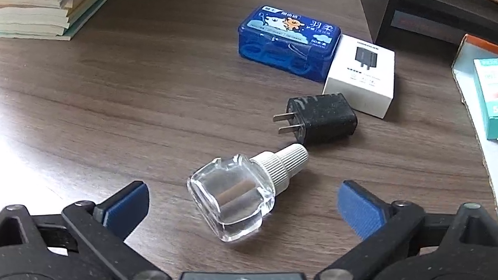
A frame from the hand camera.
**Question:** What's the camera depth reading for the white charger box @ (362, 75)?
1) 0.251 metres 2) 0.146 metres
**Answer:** 1)

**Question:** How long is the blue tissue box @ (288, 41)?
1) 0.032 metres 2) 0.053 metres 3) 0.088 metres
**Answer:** 3)

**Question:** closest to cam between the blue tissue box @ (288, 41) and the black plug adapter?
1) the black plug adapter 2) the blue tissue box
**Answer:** 1)

